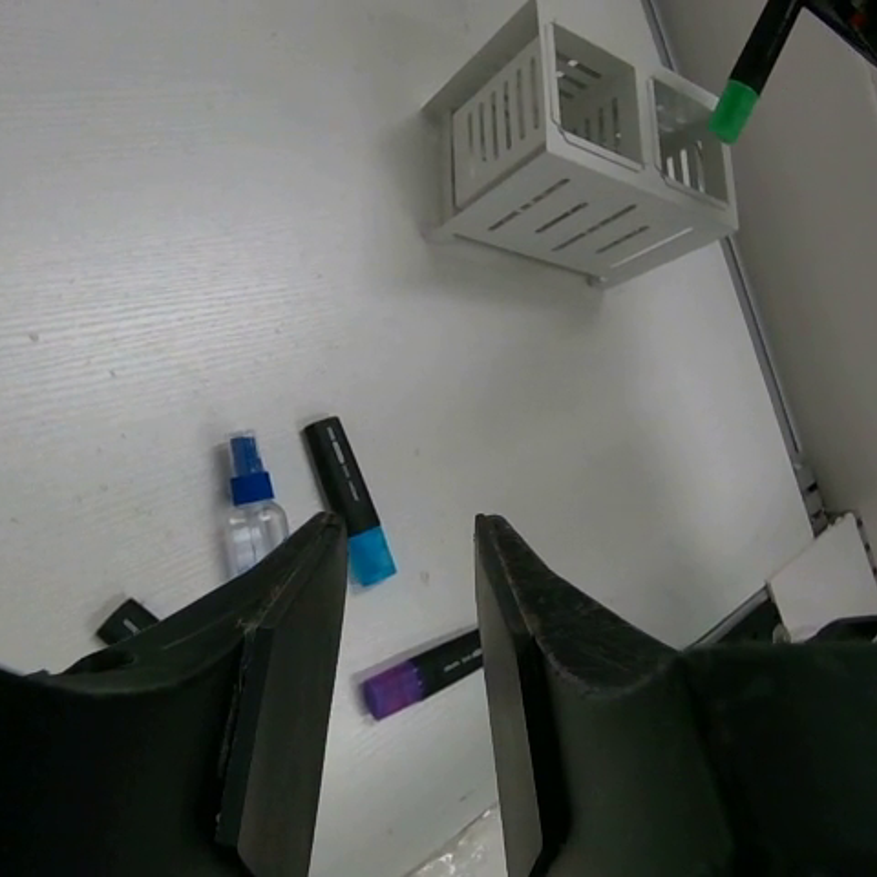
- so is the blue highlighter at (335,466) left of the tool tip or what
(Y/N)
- Y
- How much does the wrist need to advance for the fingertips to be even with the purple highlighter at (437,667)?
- 0.094 m
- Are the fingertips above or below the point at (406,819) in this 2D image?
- above
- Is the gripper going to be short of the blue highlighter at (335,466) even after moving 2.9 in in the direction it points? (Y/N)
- Y
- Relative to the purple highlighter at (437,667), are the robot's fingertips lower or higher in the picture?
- higher
